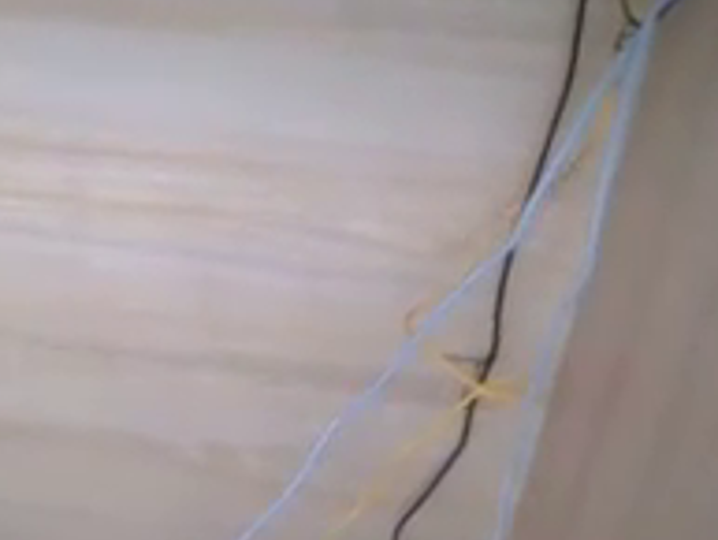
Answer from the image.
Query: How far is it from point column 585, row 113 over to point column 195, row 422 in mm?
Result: 449
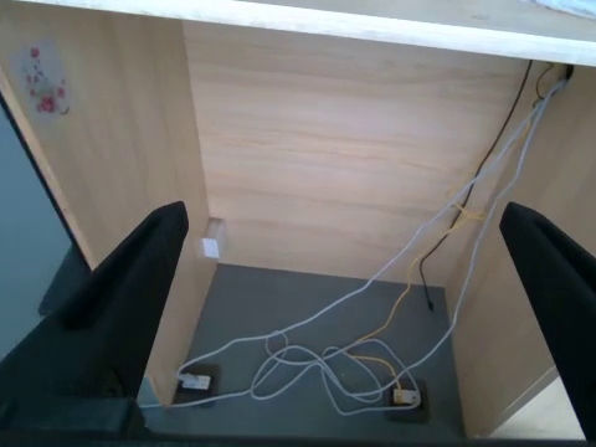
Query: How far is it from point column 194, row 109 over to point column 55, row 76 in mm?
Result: 466
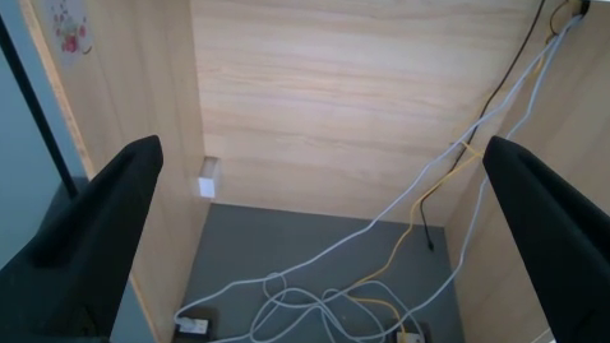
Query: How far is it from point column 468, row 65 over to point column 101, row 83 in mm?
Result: 729
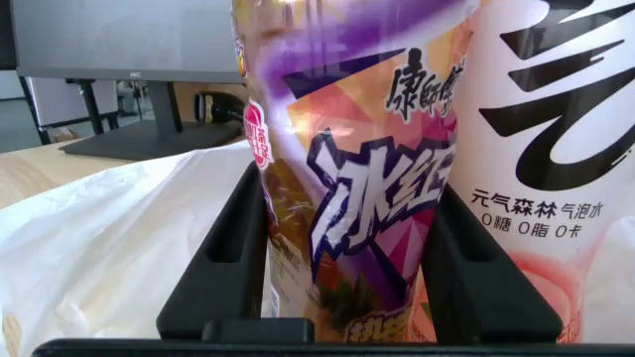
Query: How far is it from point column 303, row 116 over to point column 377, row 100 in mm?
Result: 16
